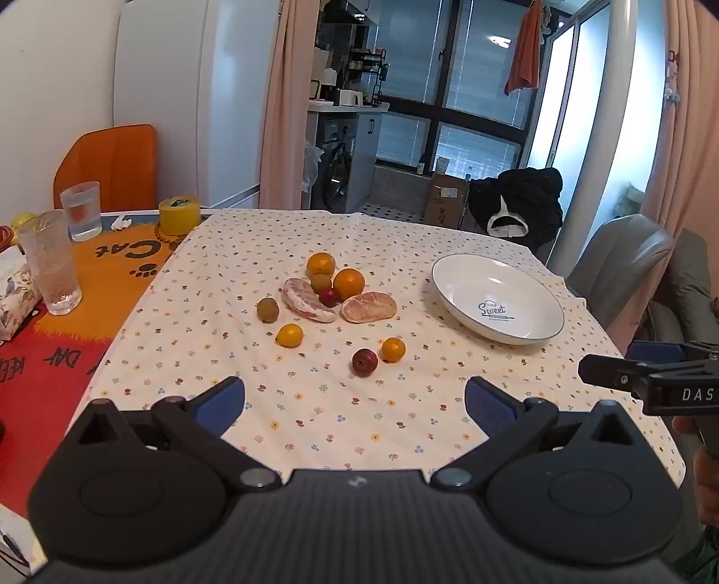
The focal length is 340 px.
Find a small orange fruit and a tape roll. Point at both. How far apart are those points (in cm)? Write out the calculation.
Small orange fruit: pixel (348, 280), depth ≈ 41.1 cm
Tape roll: pixel (178, 211), depth ≈ 50.4 cm
Difference in the image plane ≈ 32.3 cm
Depth difference = 50.4 − 41.1 = 9.3 cm
Distance = √(difference in the image plane² + depth difference²) = √(32.3² + 9.3²) = 33.6 cm
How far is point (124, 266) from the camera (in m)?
0.425
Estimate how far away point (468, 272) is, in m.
0.503
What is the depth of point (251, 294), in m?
0.411
